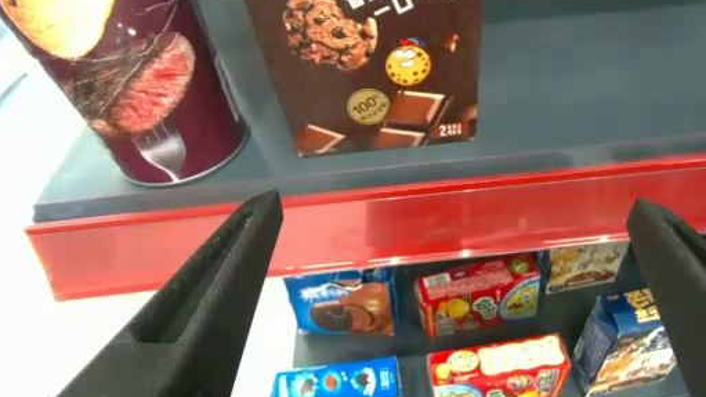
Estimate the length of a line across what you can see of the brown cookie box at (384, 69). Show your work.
Physical size ≈ 8.6 cm
Opposite edges: (268, 69), (478, 69)
Apparent size = 478 - 268 = 210 px
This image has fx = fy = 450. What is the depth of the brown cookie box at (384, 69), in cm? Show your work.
Depth = focal length · physical size / apparent size = 450 · 8.6 / 210 = 18.4 cm
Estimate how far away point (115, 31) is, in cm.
16.5
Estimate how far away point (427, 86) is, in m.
0.192
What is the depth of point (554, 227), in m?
0.217
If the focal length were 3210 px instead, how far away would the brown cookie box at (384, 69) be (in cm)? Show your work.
Depth = focal length · physical size / apparent size = 3210 · 8.6 / 210 = 131.5 cm
